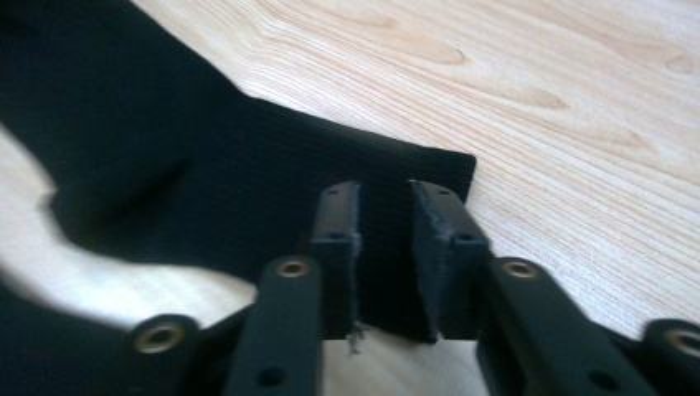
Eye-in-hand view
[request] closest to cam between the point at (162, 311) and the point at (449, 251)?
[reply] The point at (449, 251)
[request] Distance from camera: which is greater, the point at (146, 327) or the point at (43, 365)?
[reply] The point at (43, 365)
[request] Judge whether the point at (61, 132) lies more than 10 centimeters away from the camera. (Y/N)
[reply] Y
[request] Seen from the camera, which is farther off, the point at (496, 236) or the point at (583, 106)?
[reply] The point at (583, 106)
